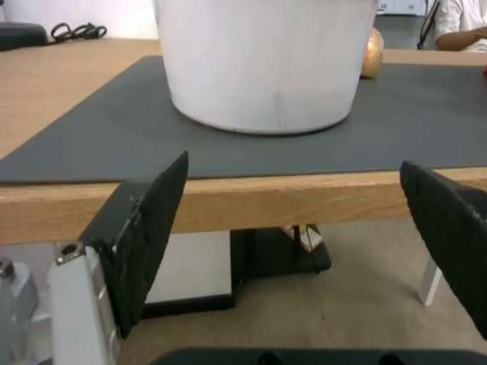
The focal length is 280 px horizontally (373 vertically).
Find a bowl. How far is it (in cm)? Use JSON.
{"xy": [261, 49], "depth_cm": 20.7}
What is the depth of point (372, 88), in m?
0.41
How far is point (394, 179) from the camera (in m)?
0.22
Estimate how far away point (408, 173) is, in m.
0.12
